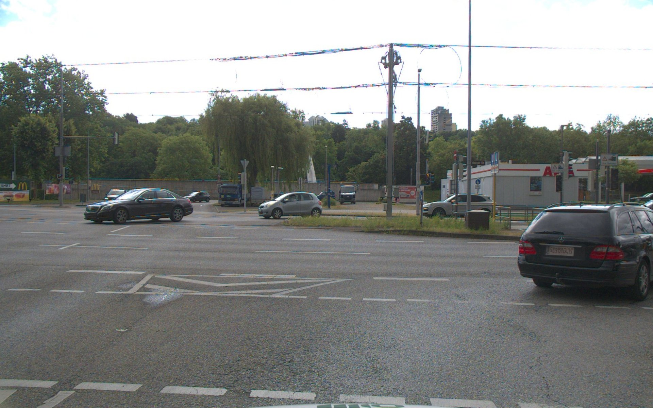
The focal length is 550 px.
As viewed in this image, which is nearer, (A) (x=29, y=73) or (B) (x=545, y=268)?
(B) (x=545, y=268)

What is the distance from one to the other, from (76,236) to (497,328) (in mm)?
15323

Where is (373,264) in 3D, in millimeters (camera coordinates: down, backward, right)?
(1388, -12644, 973)

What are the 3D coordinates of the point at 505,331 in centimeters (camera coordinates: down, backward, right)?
(149, -657, 208)

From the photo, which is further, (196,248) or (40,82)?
(40,82)

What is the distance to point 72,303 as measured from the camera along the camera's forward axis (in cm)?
784

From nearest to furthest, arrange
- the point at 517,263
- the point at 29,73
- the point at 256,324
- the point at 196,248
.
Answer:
the point at 256,324 → the point at 517,263 → the point at 196,248 → the point at 29,73

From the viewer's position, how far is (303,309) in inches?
300

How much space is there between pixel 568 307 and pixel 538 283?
1208 millimetres

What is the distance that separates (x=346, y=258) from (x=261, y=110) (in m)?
58.0

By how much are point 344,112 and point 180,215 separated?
10.3m

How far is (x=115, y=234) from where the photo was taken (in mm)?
18769

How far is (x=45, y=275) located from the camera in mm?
10292

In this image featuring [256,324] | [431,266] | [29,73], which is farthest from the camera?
[29,73]

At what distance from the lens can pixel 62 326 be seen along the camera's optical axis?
6.44 meters

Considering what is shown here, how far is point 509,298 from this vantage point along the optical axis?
29.0 feet

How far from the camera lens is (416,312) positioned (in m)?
7.61

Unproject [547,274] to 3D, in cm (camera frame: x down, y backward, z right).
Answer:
(112, -870, 341)

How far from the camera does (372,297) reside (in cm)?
853

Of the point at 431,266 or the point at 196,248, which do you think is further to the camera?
the point at 196,248

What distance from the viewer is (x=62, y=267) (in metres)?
11.3

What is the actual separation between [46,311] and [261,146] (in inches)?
2418

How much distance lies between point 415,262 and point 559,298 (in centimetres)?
448
